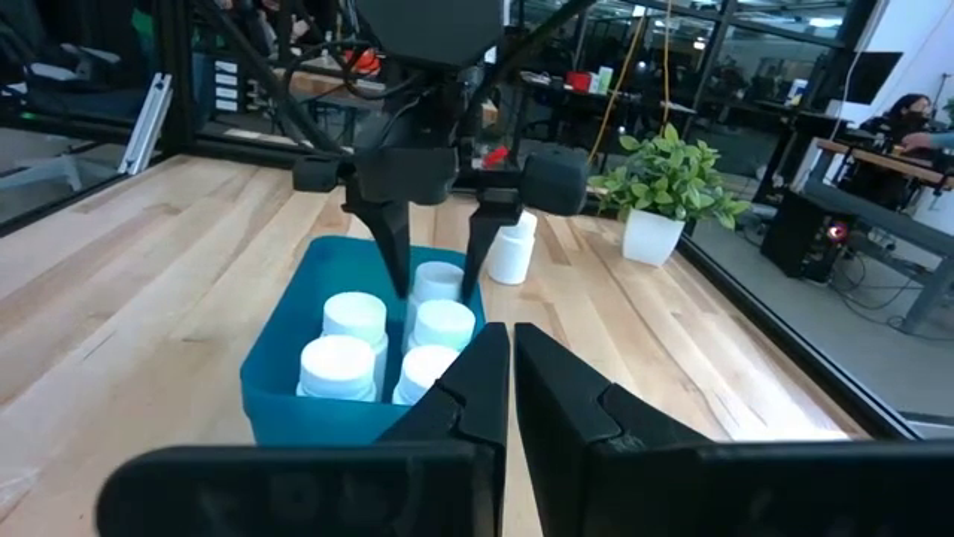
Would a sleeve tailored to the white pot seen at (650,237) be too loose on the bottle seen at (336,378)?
Yes

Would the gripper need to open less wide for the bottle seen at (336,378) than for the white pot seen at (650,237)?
Yes

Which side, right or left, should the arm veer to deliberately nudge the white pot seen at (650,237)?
Right

